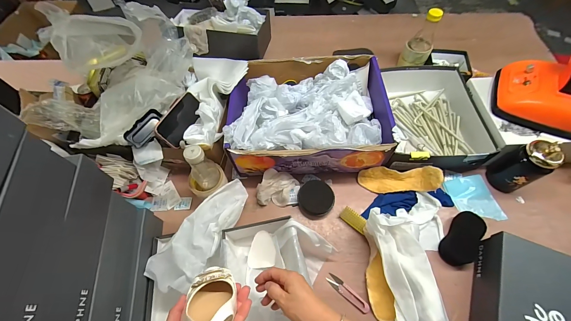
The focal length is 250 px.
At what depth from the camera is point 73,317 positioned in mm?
360

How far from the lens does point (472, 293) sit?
535mm

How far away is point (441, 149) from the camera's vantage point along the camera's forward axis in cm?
69.2

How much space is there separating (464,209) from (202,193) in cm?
65.3

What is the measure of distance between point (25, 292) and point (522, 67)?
1.026 m

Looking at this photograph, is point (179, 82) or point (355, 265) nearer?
point (355, 265)

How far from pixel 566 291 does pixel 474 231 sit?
0.162 m

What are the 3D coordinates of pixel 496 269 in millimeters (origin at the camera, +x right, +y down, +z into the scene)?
(415, 215, 490)

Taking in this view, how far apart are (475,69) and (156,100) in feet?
3.314

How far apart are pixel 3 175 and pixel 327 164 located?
0.559 m

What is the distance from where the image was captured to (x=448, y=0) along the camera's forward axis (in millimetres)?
2184

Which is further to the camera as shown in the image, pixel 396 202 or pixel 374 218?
pixel 396 202

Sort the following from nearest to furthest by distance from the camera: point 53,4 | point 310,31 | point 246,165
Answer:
point 246,165 < point 310,31 < point 53,4

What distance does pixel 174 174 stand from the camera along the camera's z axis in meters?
0.733

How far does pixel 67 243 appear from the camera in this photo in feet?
1.198

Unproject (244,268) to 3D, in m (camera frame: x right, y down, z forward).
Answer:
(-0.092, 0.241, 0.556)

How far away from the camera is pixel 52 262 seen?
33.6 centimetres

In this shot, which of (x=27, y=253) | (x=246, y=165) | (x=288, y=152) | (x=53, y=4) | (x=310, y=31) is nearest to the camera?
(x=27, y=253)

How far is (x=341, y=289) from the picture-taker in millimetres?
553

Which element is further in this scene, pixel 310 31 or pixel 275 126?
pixel 310 31

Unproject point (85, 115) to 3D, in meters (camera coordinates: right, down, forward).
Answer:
(-0.543, -0.122, 0.678)

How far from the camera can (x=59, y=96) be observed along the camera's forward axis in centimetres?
71.5

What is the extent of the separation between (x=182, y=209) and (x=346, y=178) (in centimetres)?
45.1
